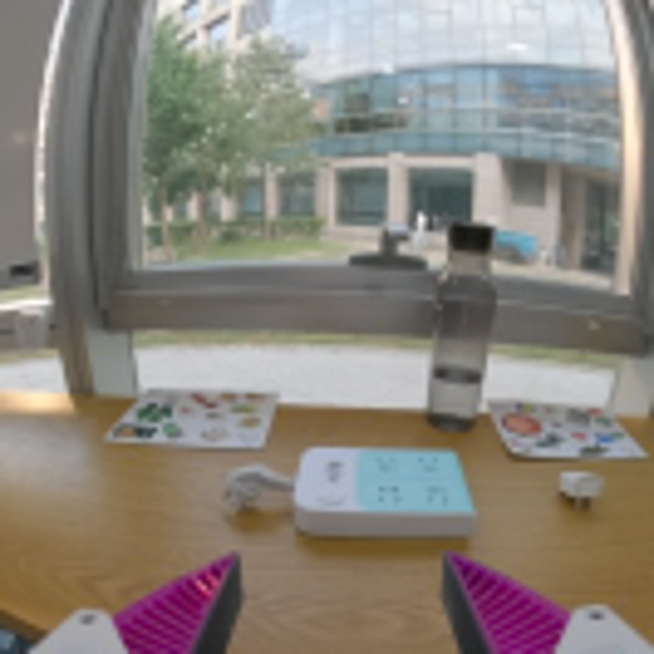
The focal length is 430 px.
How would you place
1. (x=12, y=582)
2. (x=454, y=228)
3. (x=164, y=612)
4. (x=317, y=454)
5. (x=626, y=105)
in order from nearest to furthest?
(x=164, y=612)
(x=12, y=582)
(x=317, y=454)
(x=454, y=228)
(x=626, y=105)

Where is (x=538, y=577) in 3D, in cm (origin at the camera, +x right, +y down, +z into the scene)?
(17.5, 19.8, 27.6)

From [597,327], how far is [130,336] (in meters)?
0.791

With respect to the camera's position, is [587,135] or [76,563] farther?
[587,135]

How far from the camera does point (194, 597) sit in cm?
10.7

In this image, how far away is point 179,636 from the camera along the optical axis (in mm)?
85

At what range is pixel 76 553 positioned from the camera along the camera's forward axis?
293 millimetres

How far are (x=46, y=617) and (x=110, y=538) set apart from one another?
107 millimetres

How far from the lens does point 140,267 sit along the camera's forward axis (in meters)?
0.664

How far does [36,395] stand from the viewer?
0.606 m

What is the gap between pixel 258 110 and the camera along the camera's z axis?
61.4cm

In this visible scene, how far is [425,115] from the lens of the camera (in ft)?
1.961

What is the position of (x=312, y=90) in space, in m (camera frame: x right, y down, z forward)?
(-0.024, -0.373, 0.600)

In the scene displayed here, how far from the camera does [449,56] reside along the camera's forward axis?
0.562 m

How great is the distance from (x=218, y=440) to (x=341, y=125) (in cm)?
48.7

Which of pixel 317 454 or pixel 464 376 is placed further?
pixel 464 376

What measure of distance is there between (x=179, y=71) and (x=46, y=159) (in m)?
0.257

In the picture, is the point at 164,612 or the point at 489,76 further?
the point at 489,76

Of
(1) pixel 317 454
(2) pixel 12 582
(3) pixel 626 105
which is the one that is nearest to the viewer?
(2) pixel 12 582

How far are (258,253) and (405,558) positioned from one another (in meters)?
0.507

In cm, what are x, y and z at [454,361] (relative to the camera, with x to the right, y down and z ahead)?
(15.0, 3.8, 49.0)

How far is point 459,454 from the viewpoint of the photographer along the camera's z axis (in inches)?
18.25

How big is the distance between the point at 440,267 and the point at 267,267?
0.830ft
